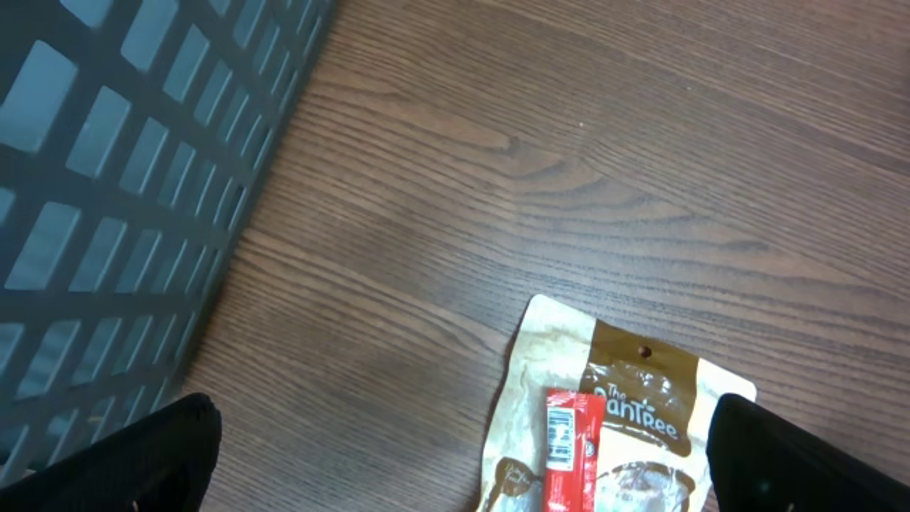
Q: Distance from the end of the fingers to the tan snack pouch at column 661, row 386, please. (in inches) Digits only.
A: 8.9
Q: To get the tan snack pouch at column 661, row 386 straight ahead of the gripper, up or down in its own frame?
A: down
